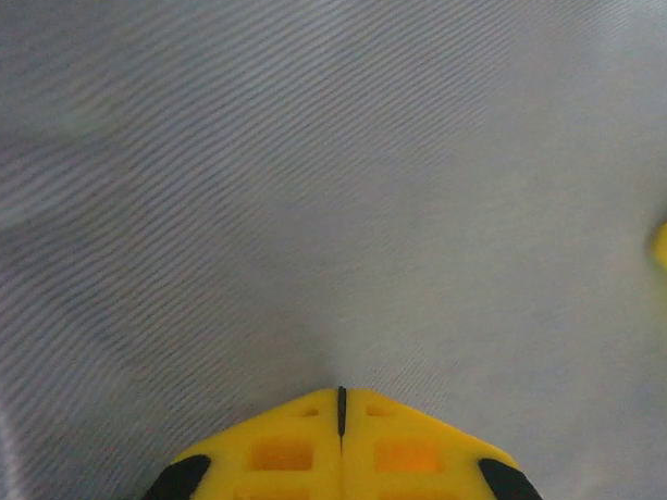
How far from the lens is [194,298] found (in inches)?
3.52

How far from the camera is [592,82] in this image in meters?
0.15

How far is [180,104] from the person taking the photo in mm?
81

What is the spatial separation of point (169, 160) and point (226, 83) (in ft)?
0.06

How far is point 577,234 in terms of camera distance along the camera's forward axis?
0.519 ft

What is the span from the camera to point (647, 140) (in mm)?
159

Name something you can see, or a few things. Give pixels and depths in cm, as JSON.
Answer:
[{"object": "cloth", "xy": [317, 188], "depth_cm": 10.2}]

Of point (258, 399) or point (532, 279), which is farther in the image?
point (532, 279)

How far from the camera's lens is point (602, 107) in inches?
5.93

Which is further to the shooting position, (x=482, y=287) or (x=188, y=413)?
(x=482, y=287)

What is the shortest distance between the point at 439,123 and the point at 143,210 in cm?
8.2

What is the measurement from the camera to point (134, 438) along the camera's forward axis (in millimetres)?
87

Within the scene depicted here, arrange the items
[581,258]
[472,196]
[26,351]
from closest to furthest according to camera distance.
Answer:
[26,351], [472,196], [581,258]

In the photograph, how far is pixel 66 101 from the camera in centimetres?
7.1

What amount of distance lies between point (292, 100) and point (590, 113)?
0.380ft

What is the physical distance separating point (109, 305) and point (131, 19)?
0.05m

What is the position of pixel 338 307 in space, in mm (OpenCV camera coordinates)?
(1, 15, 112)

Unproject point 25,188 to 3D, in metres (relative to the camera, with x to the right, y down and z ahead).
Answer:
(-0.051, -0.010, 0.070)
